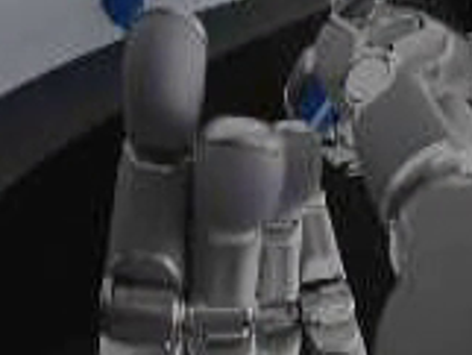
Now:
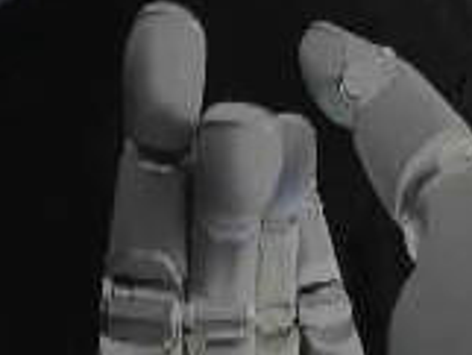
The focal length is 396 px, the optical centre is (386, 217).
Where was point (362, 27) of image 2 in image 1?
hidden
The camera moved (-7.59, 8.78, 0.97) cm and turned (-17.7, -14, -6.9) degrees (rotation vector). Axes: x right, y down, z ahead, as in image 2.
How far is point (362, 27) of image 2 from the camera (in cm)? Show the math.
Match in image 1: hidden, so can't triangulate
Depth by eye ≈ 74.3 cm
